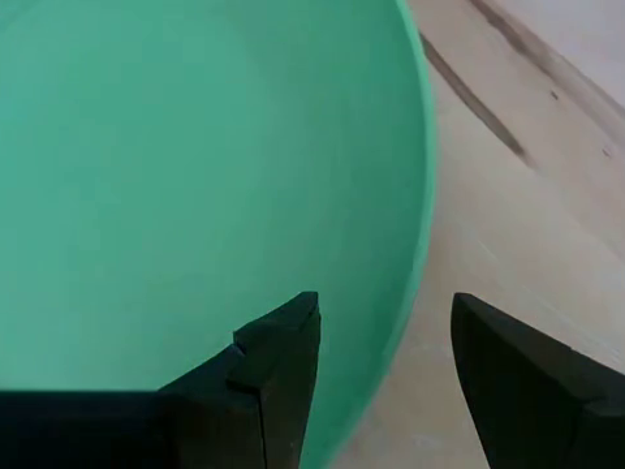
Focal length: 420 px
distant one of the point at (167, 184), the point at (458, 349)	the point at (167, 184)
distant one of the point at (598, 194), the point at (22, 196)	the point at (22, 196)
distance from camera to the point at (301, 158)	6.7 inches
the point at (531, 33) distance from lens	7.0 inches
